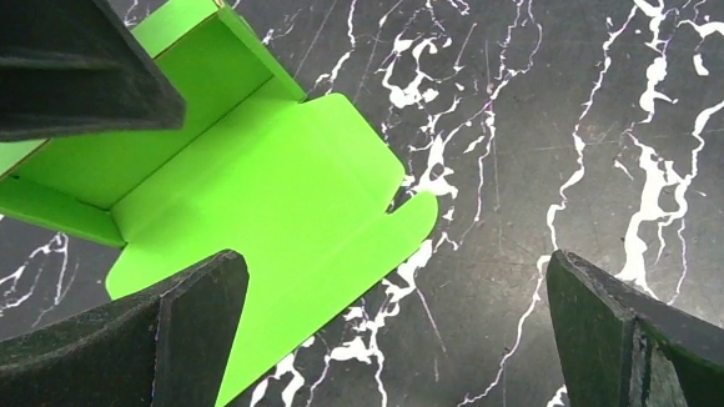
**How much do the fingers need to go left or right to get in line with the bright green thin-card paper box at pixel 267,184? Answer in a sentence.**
Centering the tool tip on the bright green thin-card paper box at pixel 267,184 calls for a sideways translation of 6.9 centimetres left.

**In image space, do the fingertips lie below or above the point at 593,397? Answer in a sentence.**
The fingertips appear above the point at 593,397 in the image.

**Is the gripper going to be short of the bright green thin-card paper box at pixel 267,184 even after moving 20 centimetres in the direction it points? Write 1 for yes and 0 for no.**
0

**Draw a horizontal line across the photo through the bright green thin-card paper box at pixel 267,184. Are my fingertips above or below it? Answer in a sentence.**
The fingertips appear below the bright green thin-card paper box at pixel 267,184 in the photo.

